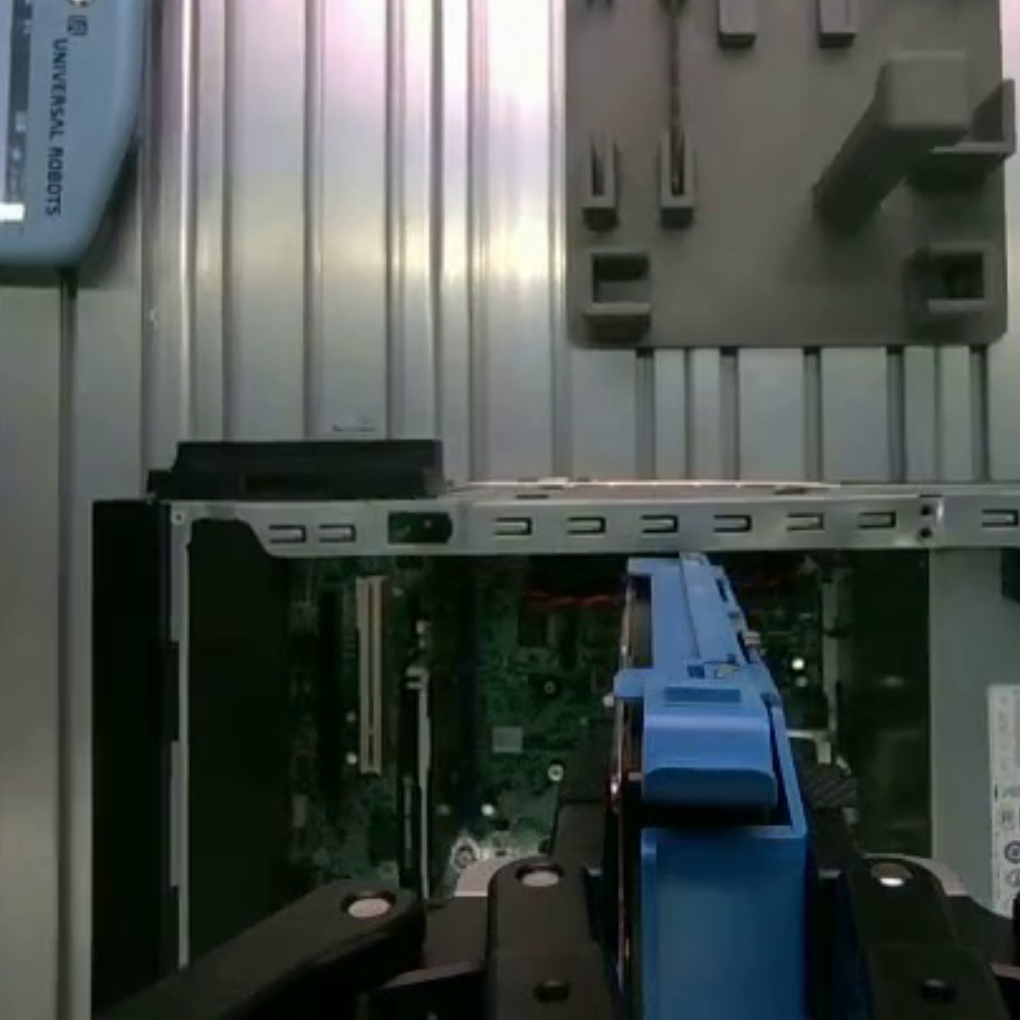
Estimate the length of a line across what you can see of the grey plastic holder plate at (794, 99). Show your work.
True size ≈ 20.1 cm
Edges: (569, 109), (1011, 109)
Size in the image = 1011 - 569 = 442 px
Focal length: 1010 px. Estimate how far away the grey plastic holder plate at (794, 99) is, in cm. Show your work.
Depth = focal length · true size / size in the image = 1010 · 20.1 / 442 = 45.9 cm
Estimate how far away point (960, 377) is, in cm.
47.9
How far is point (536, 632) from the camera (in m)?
0.457
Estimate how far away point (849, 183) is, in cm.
42.8
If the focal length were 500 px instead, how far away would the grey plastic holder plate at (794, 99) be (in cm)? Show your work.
Depth = focal length · true size / size in the image = 500 · 20.1 / 442 = 22.7 cm
